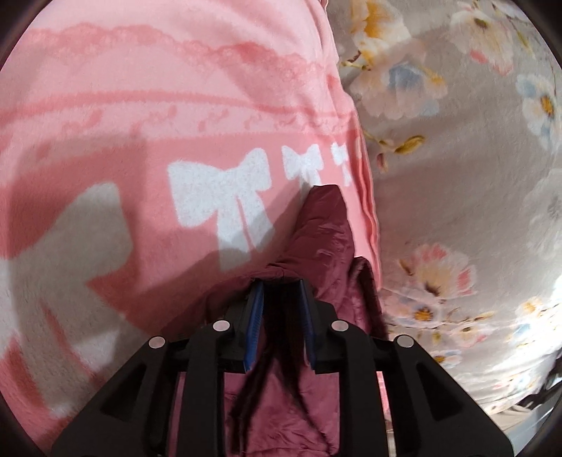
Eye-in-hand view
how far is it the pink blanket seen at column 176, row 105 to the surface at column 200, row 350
about 150 millimeters

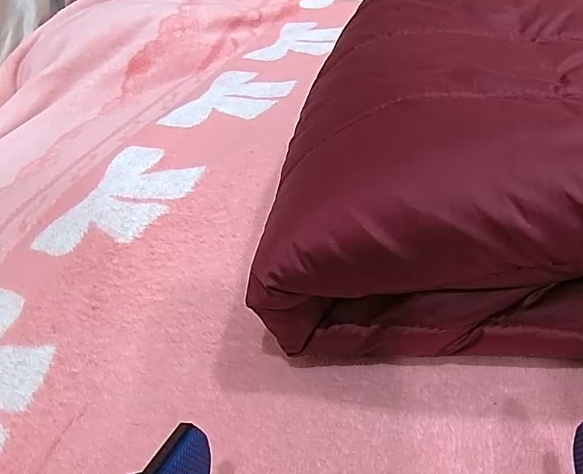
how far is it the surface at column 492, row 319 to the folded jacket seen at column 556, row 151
about 55 millimeters

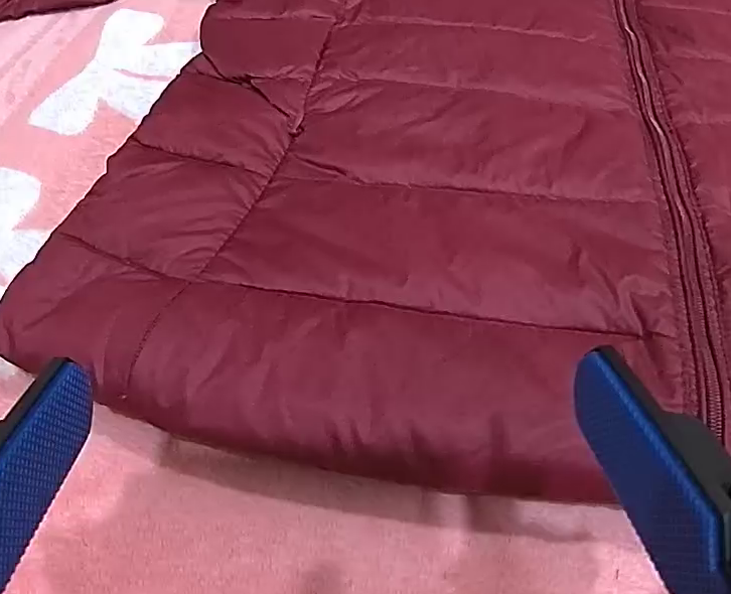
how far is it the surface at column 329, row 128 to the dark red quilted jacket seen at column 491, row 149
about 74 millimeters

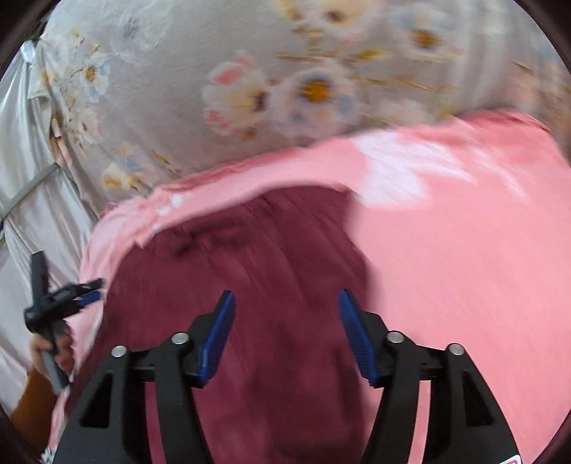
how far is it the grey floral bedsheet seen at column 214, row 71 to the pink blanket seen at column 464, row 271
about 548 millimeters

